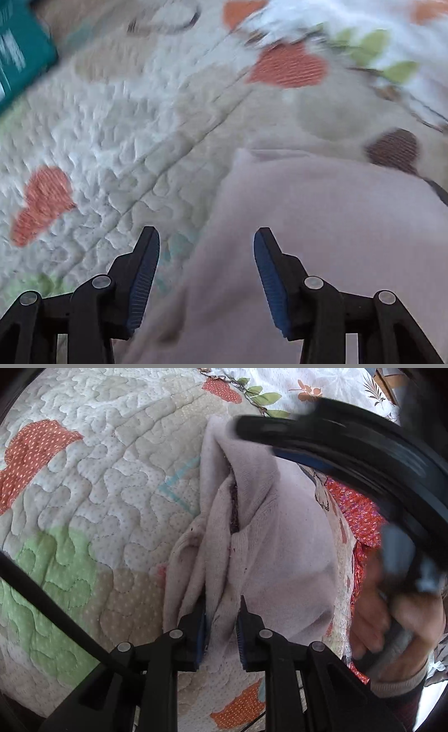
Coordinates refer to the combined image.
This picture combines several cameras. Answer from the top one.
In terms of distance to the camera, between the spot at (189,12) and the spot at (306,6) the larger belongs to the spot at (189,12).
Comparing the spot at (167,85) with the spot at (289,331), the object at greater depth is the spot at (167,85).
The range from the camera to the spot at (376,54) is 23 centimeters.
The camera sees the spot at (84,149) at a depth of 23 centimeters.
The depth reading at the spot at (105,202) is 21 centimeters.
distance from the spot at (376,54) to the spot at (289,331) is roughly 29 centimeters
